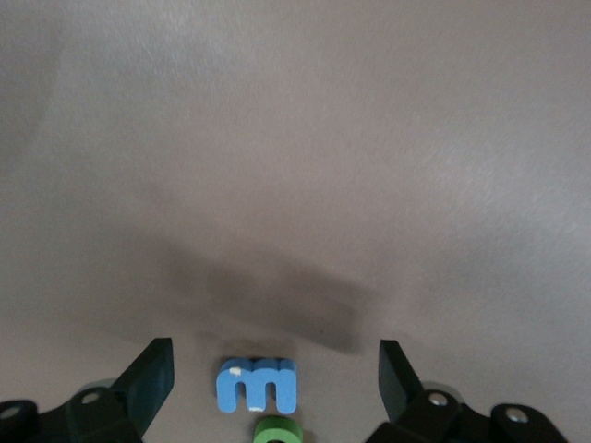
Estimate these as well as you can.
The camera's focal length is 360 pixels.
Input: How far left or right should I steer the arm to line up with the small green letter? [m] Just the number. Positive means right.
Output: 0.004
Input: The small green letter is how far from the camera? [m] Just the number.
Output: 0.167
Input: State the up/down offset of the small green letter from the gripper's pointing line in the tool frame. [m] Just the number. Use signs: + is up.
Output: -0.034
